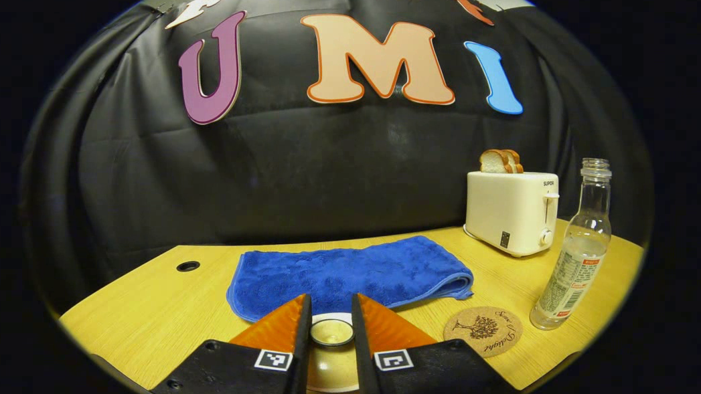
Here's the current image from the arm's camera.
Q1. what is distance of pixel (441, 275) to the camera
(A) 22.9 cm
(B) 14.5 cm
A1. A

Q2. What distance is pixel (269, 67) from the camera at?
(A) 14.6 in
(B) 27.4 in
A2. A

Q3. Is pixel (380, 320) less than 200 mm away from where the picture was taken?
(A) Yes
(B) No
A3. A

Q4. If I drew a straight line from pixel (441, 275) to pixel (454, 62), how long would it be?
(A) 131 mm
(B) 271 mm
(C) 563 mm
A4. C

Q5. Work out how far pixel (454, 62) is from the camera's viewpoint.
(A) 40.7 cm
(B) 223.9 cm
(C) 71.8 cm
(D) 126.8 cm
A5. A

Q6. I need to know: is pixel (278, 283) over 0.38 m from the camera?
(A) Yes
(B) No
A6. B

